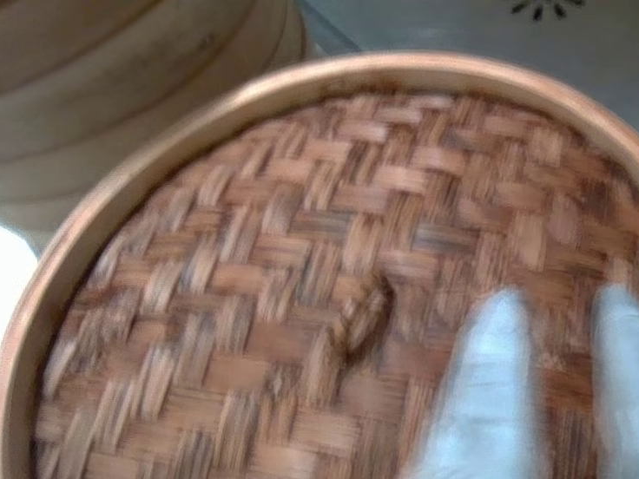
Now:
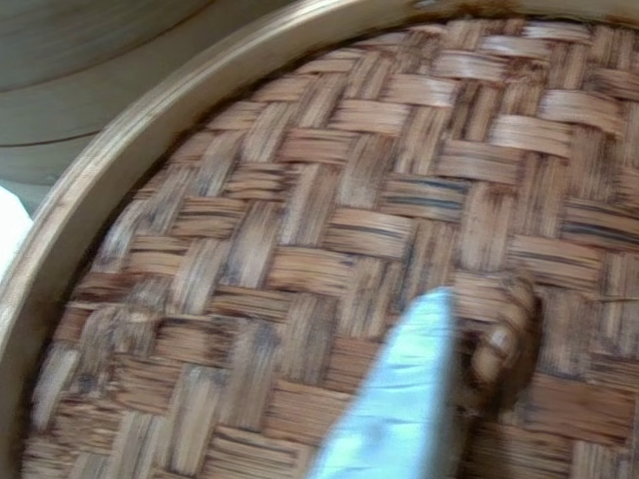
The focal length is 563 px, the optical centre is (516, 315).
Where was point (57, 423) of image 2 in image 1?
[60, 394]
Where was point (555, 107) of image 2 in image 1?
[419, 158]
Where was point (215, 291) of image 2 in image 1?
[172, 296]
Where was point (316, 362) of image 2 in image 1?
[240, 340]
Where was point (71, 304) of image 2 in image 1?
[71, 311]
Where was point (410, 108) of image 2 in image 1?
[316, 163]
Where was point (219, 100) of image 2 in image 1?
[181, 161]
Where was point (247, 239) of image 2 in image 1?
[197, 259]
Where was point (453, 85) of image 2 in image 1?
[348, 145]
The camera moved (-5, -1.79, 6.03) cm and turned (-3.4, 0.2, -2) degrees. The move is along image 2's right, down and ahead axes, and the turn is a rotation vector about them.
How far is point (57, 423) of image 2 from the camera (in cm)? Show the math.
Match in image 1: (60, 394)
Lens distortion: too large to triangulate
Depth ≈ 14.9 cm
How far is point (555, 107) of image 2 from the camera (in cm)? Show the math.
Match in image 1: (419, 158)
Lens distortion: small
With the camera's turn undone = (419, 158) rotated by (3.4, -0.2, 2) degrees = (421, 118)
Parallax in x = 421 - 555 = -134 px
Pixels from centre = 421 - 516 = -95 px
Depth = (focal length * move right - pixels from centre * move ahead) / parallax = (563 * (-5) - (-95) * 6.03) / (-134) = (-2815 - (-572.85)) / (-134) = -2242.15 / (-134) = 16.7 cm
